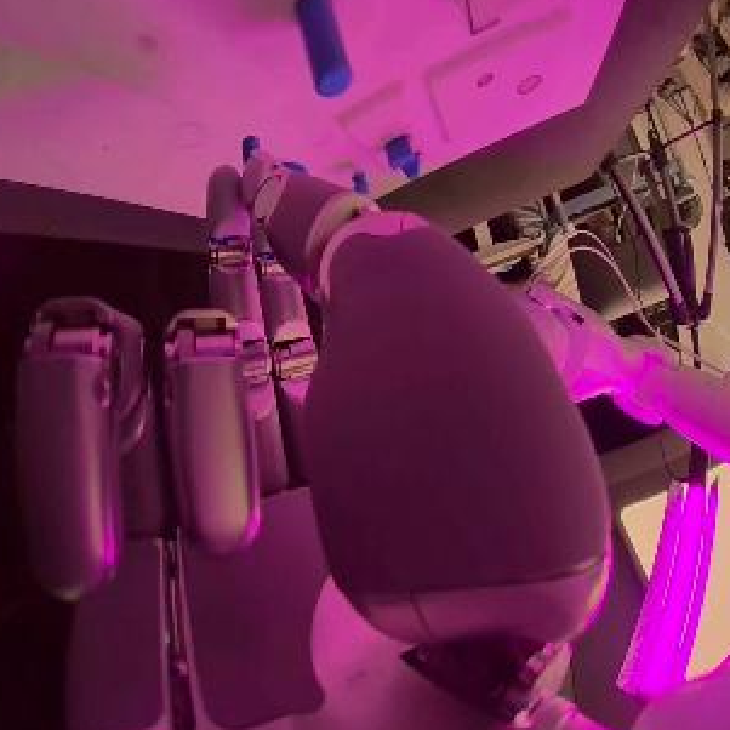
> Is point <566, 335> or is point <197, 37> the farther one from the camera?
Point <566, 335> sits farther back.
> Which of the two, point <432, 18> or point <459, 112>, is further from the camera?
Probably point <459, 112>.
> Give an estimate of the distance between point <197, 37> and point <432, 18>.
About 12.7cm apart.
> How far is point <229, 10> from where the picture was taken?
9.9cm.
> Depth estimate for point <284, 86>, please.
Somewhere near 15.6cm.
> Work out how far point <64, 105> is from the camera's viewpoint.
I'd say 9.8cm.
